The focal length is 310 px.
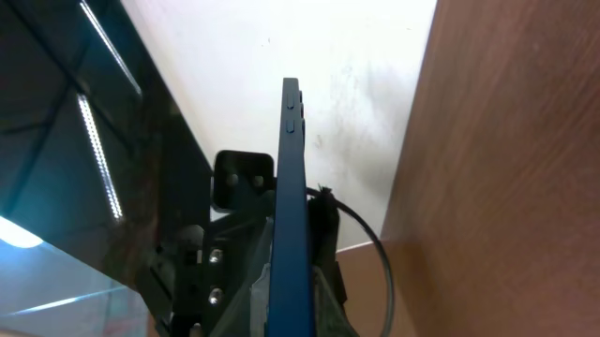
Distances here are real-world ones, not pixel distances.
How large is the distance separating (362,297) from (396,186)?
368mm

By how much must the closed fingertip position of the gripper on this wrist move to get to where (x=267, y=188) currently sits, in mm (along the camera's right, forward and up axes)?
(-21, 128, 20)

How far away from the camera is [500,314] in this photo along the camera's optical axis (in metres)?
0.421

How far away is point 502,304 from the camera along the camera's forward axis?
0.411 metres

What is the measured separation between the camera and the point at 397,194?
0.725m

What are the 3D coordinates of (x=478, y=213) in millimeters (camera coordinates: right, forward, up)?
(252, 420, -64)

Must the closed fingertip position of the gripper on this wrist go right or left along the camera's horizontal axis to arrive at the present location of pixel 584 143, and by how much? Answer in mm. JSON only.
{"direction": "right", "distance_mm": 240}

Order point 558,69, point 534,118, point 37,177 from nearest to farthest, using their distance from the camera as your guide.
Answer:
point 558,69 → point 534,118 → point 37,177

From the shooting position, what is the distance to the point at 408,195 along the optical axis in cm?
65.4

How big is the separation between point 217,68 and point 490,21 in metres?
0.330

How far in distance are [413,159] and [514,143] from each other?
261 mm

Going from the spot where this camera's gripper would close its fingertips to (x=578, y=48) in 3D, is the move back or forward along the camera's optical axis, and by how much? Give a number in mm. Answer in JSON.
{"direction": "forward", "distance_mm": 145}

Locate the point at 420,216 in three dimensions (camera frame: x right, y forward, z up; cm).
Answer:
(25.1, 61.9, -10.0)

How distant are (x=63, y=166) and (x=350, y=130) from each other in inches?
22.36

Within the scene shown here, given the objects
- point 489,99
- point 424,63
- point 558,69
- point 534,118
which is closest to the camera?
point 558,69

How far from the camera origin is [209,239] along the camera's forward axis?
164 mm

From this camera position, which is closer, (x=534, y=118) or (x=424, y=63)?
(x=534, y=118)

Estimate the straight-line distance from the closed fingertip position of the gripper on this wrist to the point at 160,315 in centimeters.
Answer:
19.8

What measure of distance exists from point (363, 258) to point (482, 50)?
735 mm

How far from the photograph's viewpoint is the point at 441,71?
432 mm

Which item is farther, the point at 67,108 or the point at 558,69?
the point at 67,108

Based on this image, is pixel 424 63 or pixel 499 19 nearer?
pixel 499 19

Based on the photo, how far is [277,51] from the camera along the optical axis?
41.1 cm

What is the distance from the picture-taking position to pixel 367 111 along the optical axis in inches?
20.97

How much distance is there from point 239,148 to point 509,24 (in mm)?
410

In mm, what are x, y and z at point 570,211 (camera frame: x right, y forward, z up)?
(252, 278, -40)

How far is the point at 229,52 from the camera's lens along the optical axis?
40.1 centimetres
